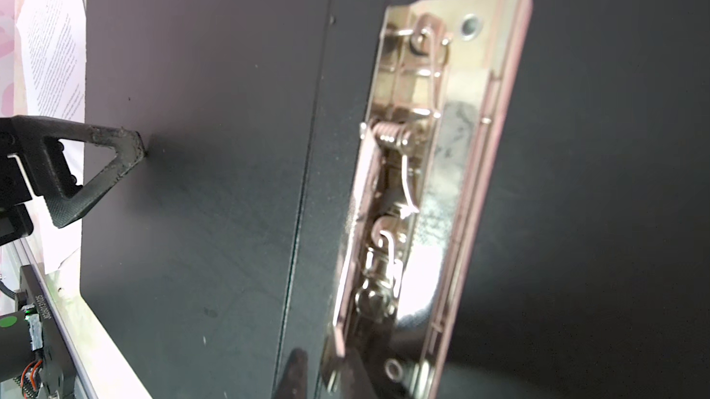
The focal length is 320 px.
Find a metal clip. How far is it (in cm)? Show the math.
Position in the image: (431, 127)
Endpoints: (355, 173), (481, 204)
Span in pixels = √((481 - 355)² + (204 - 173)²) = 130 px
Actual span ≈ 3.1 cm
Distance = focal length · actual span / span in pixels = 320 · 3.1 / 130 = 7.6 cm
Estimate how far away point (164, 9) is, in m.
0.163
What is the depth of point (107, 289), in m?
0.236
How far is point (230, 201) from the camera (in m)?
0.135
